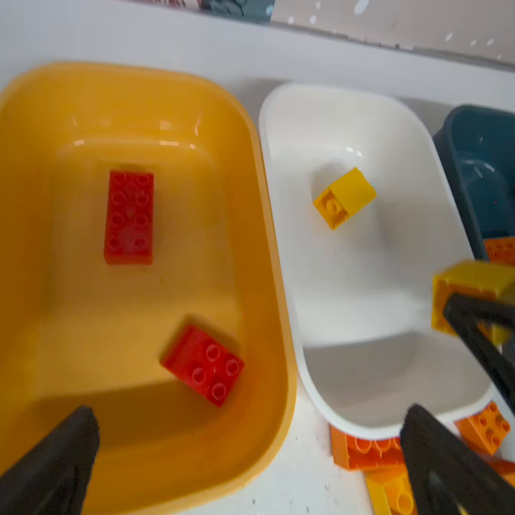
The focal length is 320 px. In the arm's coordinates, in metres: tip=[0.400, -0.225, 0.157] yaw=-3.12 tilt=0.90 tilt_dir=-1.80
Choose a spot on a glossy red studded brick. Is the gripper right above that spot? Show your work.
Glossy red studded brick: pixel (200, 360)
Spot straight below the gripper: (188, 396)
Error right in the image: about 0.004 m
Error up in the image: about 0.021 m
Image right, in the arm's axes = (cos(yaw), sin(yaw)) = (cos(-3.12), sin(-3.12)) = (-1.000, -0.022)
Image up, in the arm's axes = (-sin(yaw), cos(yaw)) = (0.022, -1.000)
Move = error right * image right + error up * image up = 0.004 * (-1.000, -0.022) + 0.021 * (0.022, -1.000) = (-0.004, -0.021) m
Target = tip + move = (0.400, -0.225) + (-0.004, -0.021) = (0.396, -0.246) m
Length of the move = sqrt((-0.004)^2 + (-0.021)^2) = 0.021 m
Lined up (within 0.02 m)? 0.021 >= 0.02, so no
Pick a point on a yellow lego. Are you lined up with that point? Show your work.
Yellow lego: pixel (350, 192)
Spot straight below the gripper: (188, 396)
Error right in the image: about 0.125 m
Error up in the image: about 0.150 m
Image right, in the arm's axes = (cos(yaw), sin(yaw)) = (cos(-3.12), sin(-3.12)) = (-1.000, -0.022)
Image up, in the arm's axes = (-sin(yaw), cos(yaw)) = (0.022, -1.000)
Move = error right * image right + error up * image up = 0.125 * (-1.000, -0.022) + 0.150 * (0.022, -1.000) = (-0.122, -0.153) m
Target = tip + move = (0.400, -0.225) + (-0.122, -0.153) = (0.278, -0.378) m
Length of the move = sqrt((-0.122)^2 + (-0.153)^2) = 0.196 m
Lined up (within 0.02 m)? 0.196 >= 0.02, so no
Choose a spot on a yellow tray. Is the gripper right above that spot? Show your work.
Yellow tray: pixel (69, 325)
Spot straight below the gripper: (188, 396)
Error right in the image: about -0.082 m
Error up in the image: about 0.042 m
Image right, in the arm's axes = (cos(yaw), sin(yaw)) = (cos(-3.12), sin(-3.12)) = (-1.000, -0.022)
Image up, in the arm's axes = (-sin(yaw), cos(yaw)) = (0.022, -1.000)
Move = error right * image right + error up * image up = -0.082 * (-1.000, -0.022) + 0.042 * (0.022, -1.000) = (0.083, -0.040) m
Target = tip + move = (0.400, -0.225) + (0.083, -0.040) = (0.483, -0.265) m
Length of the move = sqrt(0.083^2 + (-0.040)^2) = 0.092 m
Lined up (within 0.02 m)? 0.092 >= 0.02, so no
